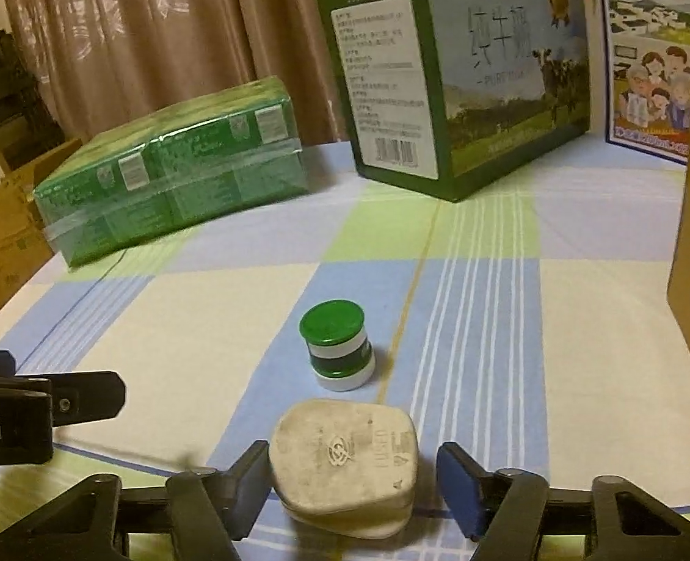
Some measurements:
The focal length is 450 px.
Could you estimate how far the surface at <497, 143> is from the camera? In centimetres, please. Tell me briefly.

Approximately 37 cm.

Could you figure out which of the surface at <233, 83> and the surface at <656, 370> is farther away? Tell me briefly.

The surface at <233, 83> is further.

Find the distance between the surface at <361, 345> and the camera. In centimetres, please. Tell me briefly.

That's 21 cm.

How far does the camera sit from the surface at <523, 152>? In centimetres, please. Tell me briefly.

About 40 cm from the camera.

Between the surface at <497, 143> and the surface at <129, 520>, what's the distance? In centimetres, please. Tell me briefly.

~38 cm

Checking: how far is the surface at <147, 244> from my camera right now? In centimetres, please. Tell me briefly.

That's 42 cm.

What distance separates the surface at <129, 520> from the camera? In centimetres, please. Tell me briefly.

Around 8 cm.

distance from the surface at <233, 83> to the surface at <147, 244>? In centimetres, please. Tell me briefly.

Straight line: 115 cm.

